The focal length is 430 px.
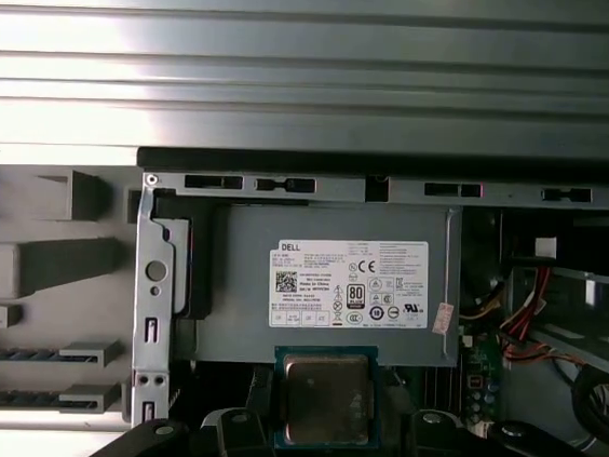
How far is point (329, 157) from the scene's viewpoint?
199 millimetres

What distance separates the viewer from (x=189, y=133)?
14.40 inches

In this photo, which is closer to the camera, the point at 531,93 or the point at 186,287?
the point at 186,287

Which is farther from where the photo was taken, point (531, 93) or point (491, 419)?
point (531, 93)

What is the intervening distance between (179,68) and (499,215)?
0.288 meters

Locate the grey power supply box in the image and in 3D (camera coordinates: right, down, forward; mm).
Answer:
(329, 271), at (12, 21, 209)

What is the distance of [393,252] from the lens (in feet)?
0.689

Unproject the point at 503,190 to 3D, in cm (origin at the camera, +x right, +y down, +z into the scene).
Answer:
(9.4, -1.8, 20.2)

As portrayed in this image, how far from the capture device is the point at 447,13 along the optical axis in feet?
1.217

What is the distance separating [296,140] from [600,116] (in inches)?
10.65

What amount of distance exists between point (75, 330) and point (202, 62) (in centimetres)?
25.4

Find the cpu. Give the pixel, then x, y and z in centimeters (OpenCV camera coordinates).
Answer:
[327, 394], at (0.8, 5.9, 15.2)

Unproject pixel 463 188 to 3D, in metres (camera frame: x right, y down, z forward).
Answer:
(0.075, -0.019, 0.202)

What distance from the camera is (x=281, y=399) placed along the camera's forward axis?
0.501ft

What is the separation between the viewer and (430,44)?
1.217 feet

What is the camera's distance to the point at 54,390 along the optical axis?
0.357 m

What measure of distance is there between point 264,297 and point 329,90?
0.226 m

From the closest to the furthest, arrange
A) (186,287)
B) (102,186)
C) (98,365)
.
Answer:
(186,287)
(98,365)
(102,186)

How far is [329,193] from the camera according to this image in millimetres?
199
